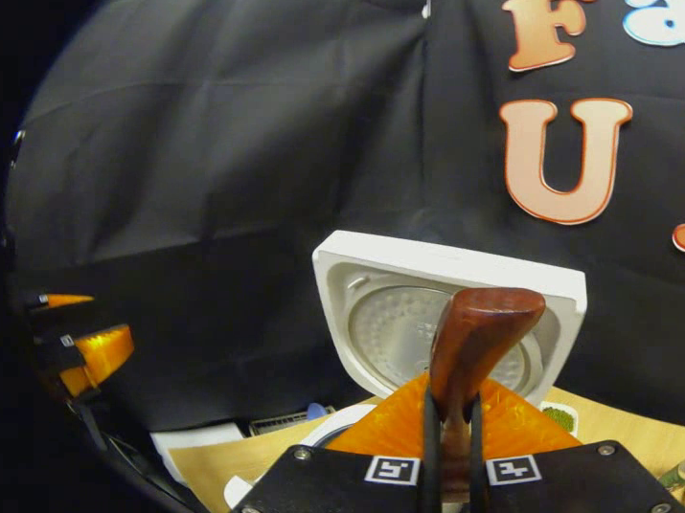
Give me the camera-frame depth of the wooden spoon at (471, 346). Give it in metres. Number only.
0.079

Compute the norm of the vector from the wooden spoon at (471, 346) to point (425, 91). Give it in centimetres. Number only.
101.8

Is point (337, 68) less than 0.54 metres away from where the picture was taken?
no

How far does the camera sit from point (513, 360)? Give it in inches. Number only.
7.7

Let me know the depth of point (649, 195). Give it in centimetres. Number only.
32.3

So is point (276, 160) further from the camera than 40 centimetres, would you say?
yes

